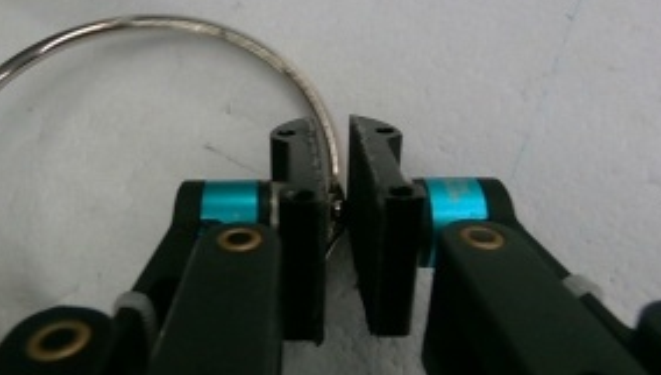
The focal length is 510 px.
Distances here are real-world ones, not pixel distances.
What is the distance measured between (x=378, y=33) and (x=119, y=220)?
0.252 feet

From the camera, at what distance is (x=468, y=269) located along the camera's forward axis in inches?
2.48

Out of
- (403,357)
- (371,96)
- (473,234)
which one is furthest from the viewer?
(371,96)

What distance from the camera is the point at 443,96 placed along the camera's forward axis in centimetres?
12.0

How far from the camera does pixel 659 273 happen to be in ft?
0.34

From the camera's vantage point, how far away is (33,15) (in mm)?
133

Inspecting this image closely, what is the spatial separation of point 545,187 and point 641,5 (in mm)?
58

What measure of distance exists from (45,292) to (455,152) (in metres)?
0.09

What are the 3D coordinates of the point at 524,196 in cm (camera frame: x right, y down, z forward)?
(4.1, 0.2, 11.0)

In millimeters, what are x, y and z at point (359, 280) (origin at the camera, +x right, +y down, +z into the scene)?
(5, 17, 93)

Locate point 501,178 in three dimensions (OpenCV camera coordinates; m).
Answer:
(0.036, -0.002, 0.112)

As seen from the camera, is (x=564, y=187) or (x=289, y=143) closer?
(x=289, y=143)

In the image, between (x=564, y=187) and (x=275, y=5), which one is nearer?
(x=564, y=187)

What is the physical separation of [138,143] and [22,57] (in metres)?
0.04

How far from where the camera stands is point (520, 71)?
12.3cm

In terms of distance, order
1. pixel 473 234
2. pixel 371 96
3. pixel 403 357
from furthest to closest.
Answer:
pixel 371 96 → pixel 403 357 → pixel 473 234

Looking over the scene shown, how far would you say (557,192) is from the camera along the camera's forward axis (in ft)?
0.36

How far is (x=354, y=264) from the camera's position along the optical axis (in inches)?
3.70

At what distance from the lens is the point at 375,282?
3.12 inches

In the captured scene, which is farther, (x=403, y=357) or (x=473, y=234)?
(x=403, y=357)

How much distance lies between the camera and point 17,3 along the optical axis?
0.442ft

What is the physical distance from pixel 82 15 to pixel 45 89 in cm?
2.5

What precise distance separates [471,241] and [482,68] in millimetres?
68
